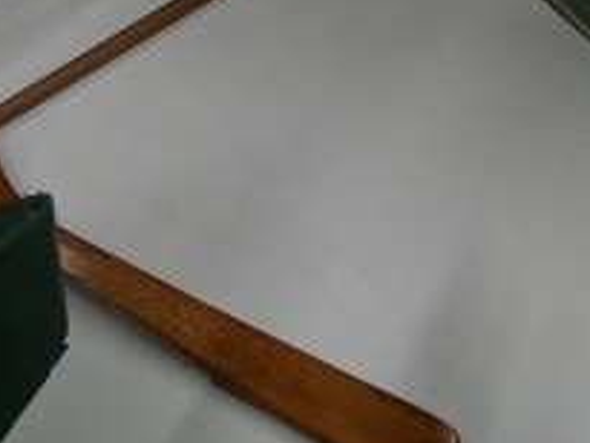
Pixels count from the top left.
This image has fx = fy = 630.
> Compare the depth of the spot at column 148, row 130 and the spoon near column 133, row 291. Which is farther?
The spot at column 148, row 130 is farther.
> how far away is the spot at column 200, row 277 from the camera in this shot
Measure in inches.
I'd say 5.9 in.
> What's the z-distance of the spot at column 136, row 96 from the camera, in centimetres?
Close to 18.1 cm.
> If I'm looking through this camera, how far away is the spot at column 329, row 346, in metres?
0.143 m, roughly.
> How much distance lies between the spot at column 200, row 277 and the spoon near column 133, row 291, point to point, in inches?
Around 0.7 in.
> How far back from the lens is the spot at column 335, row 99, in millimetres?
I'd say 191 mm.
